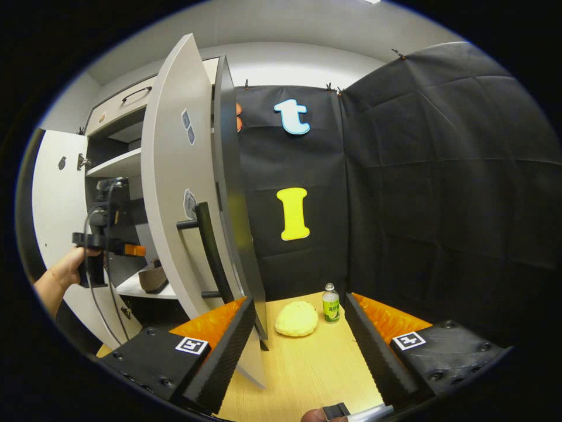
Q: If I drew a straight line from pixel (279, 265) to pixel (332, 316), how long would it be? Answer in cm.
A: roughly 51.6cm
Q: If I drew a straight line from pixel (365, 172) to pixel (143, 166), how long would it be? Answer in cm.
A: roughly 103.1cm
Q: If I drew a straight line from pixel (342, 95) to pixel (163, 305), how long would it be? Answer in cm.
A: roughly 174.2cm
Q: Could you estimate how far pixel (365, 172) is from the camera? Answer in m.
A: 0.953m from the camera.
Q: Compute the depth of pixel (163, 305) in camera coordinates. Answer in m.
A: 0.644m from the camera.
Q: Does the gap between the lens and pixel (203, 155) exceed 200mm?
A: Yes
